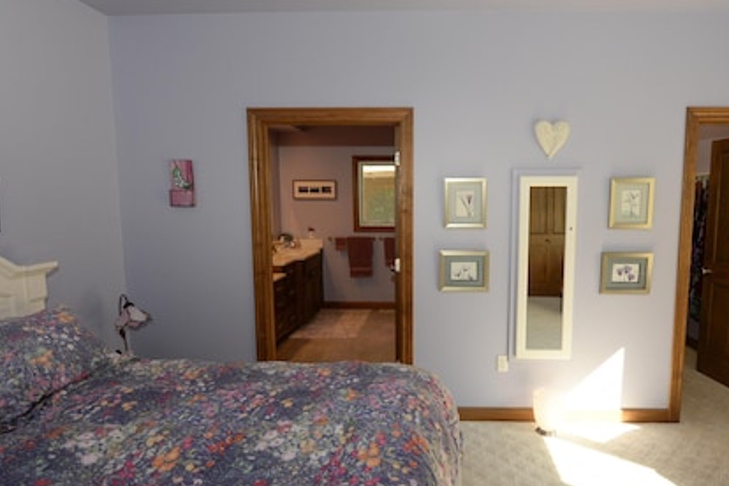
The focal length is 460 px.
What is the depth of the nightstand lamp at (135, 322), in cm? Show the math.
Edge pixels: (125, 294), (125, 354)
True size ≈ 37.1 cm
Size in the image = 354 - 294 = 60 px
Depth = focal length · true size / size in the image = 460 · 37.1 / 60 = 284.4 cm
